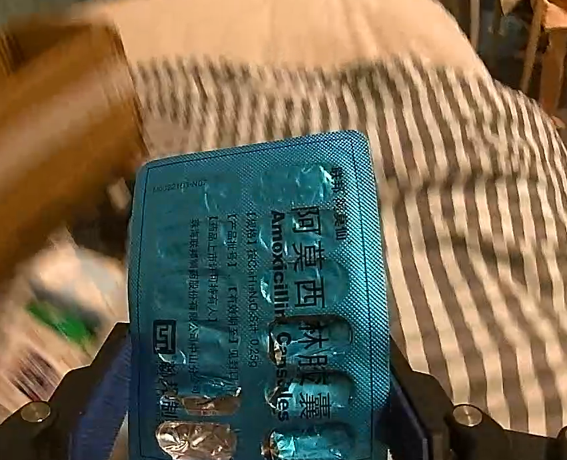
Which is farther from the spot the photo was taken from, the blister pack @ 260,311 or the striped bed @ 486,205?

striped bed

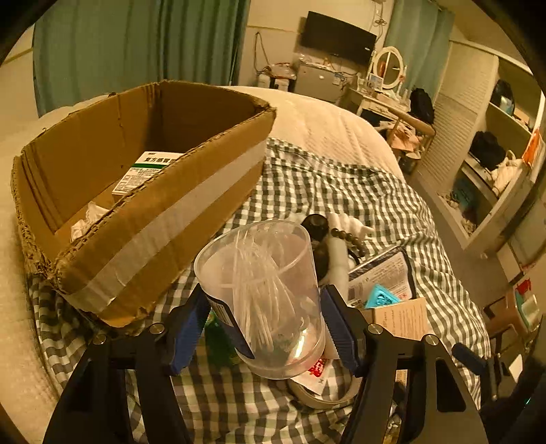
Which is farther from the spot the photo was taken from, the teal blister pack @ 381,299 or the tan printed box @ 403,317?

teal blister pack

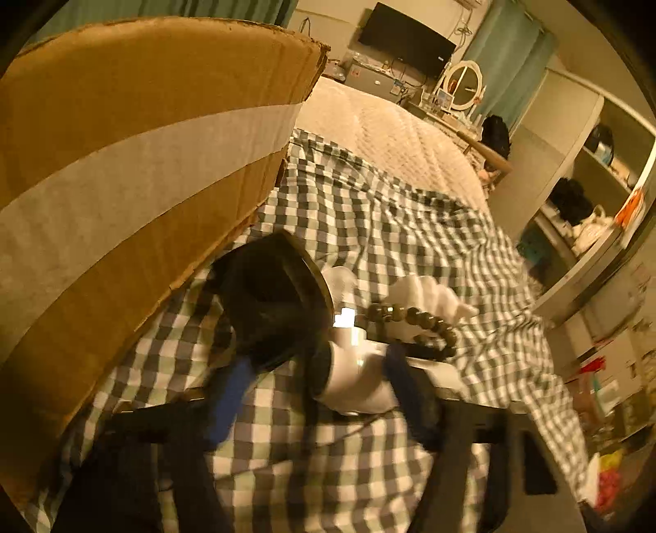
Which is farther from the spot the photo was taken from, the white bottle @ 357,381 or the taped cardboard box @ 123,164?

white bottle

